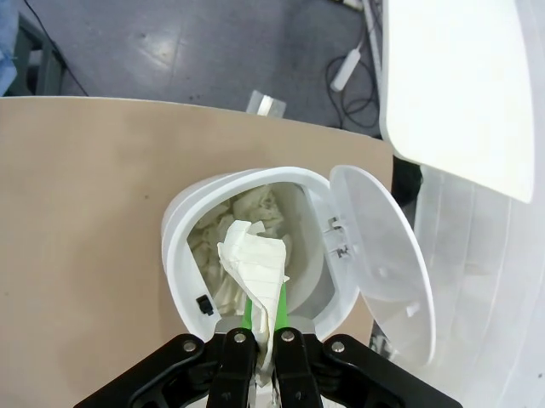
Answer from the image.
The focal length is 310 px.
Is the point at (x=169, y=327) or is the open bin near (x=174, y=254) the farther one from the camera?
point at (x=169, y=327)
